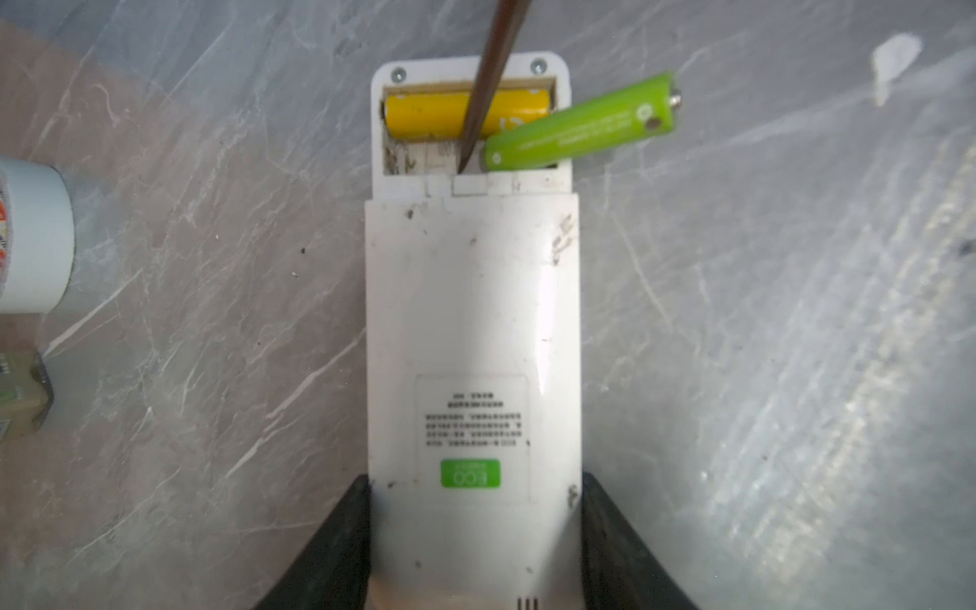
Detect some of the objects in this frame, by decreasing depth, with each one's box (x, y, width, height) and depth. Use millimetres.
- yellow battery: [384, 89, 167, 51], 88 mm
- green battery: [483, 72, 198, 99], 71 mm

